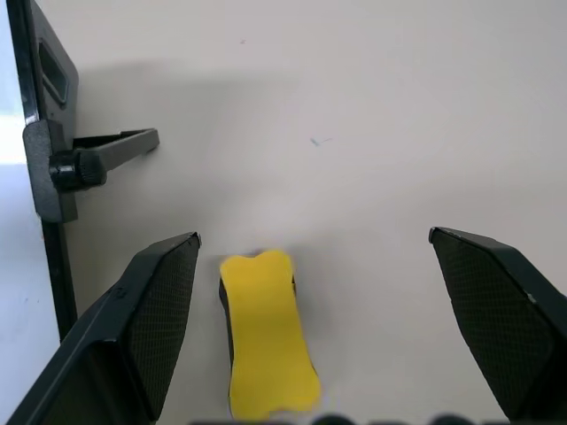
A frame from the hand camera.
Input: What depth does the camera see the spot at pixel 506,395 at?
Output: 7 cm
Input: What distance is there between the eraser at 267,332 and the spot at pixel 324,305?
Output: 4 cm
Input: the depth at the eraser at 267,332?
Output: 15 cm
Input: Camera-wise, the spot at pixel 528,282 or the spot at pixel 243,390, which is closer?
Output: The spot at pixel 528,282
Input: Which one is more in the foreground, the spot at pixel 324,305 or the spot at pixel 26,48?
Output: The spot at pixel 26,48
